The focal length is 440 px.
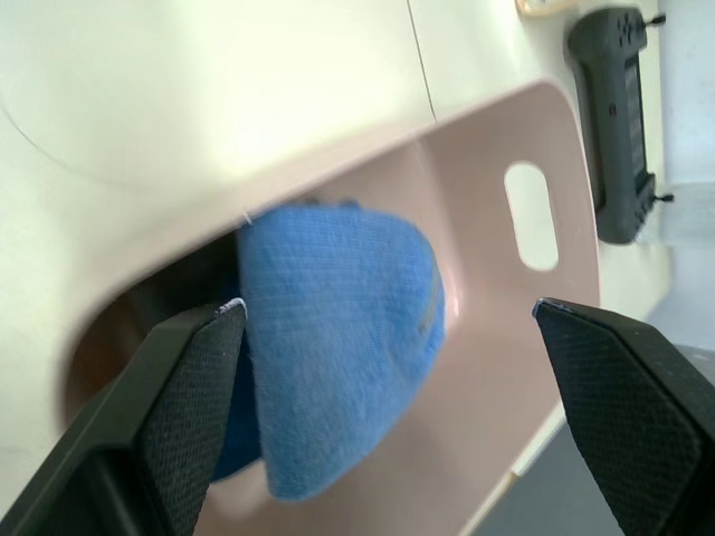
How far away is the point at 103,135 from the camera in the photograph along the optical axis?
16.6cm

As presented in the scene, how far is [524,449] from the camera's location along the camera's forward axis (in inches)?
8.36

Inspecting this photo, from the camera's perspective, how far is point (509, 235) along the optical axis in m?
0.27

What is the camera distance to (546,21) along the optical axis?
34.9 centimetres

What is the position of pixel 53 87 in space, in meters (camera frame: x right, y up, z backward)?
(-0.108, 0.064, -0.154)

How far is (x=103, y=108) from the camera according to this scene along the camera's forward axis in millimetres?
165

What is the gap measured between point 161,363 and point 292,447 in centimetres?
7.4

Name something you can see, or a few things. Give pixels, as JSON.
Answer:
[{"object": "light blue socks", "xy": [334, 335]}]

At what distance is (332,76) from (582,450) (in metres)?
0.21

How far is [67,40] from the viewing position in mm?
155

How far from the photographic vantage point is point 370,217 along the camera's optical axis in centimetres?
15.6

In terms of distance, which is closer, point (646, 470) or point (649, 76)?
point (646, 470)

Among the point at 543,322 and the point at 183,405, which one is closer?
the point at 183,405

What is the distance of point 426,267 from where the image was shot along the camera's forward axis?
181 mm

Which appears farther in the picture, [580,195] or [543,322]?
[580,195]

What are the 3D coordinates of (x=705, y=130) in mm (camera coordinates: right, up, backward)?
(416, 162, -508)

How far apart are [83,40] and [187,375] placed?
0.15 metres

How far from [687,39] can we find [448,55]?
1.280 ft
